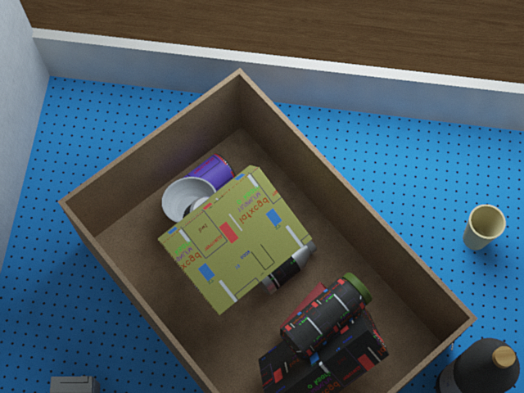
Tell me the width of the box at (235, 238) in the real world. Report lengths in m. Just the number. 0.21
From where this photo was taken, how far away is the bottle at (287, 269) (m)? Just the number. 1.58
